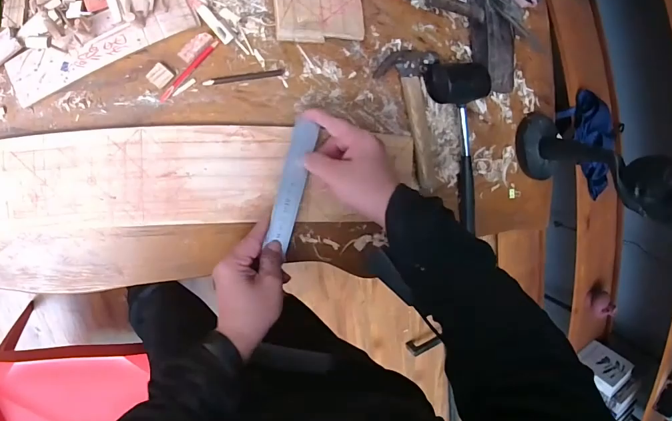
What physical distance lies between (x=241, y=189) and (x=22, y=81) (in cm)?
29.6

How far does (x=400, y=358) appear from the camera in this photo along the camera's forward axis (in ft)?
5.20

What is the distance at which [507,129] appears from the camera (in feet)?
2.10

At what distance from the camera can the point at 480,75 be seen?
54.0 cm

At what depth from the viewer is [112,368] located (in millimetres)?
725

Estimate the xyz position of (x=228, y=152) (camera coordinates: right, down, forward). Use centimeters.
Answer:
(-12.1, -6.8, 46.1)

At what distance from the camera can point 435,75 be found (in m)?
0.53

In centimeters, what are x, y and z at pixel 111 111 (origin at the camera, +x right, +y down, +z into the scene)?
(-24.5, -12.2, 40.9)

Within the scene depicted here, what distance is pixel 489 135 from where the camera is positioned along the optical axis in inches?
24.57

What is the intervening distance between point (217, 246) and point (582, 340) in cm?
125.8

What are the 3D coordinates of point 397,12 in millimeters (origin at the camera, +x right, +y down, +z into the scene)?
(103, -280, 539)

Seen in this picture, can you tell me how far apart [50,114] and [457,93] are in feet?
1.67

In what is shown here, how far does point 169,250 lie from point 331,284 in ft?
3.06

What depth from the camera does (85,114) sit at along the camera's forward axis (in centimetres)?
39.6

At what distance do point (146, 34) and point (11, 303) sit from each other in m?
1.08

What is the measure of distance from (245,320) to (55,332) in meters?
1.03

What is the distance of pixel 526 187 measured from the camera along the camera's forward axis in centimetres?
67.9

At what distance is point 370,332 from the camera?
57.56 inches
